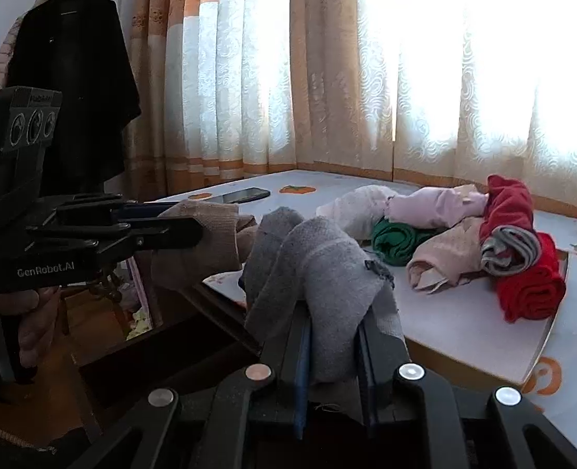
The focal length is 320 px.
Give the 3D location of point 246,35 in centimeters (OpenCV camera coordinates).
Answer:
(-15.6, -63.6, 88.6)

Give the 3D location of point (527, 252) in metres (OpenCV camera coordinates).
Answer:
(0.195, 0.017, 0.210)

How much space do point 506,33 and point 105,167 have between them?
4.679 feet

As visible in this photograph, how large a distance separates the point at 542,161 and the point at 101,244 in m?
0.69

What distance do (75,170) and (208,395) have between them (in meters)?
1.35

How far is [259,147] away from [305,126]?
19.2cm

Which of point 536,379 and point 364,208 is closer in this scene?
point 536,379

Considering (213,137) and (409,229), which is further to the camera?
(213,137)

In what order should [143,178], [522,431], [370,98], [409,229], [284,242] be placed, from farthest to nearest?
[143,178], [370,98], [409,229], [284,242], [522,431]

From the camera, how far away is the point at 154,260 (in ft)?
0.64

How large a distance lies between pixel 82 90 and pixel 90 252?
4.297 feet

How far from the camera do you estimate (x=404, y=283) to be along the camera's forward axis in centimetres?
31.0

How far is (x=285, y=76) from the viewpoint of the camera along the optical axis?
0.88m

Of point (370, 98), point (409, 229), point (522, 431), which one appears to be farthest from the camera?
point (370, 98)

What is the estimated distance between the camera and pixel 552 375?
0.16 metres

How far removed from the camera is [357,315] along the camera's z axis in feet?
0.34

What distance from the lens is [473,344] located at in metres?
0.21

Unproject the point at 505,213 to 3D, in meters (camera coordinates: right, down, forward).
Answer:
(0.197, -0.018, 0.244)

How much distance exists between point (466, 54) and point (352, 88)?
1.012 ft

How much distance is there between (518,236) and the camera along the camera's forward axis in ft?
0.70

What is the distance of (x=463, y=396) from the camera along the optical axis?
6.6 cm

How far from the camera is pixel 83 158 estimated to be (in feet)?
3.62

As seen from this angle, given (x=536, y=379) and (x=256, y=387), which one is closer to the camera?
(x=256, y=387)
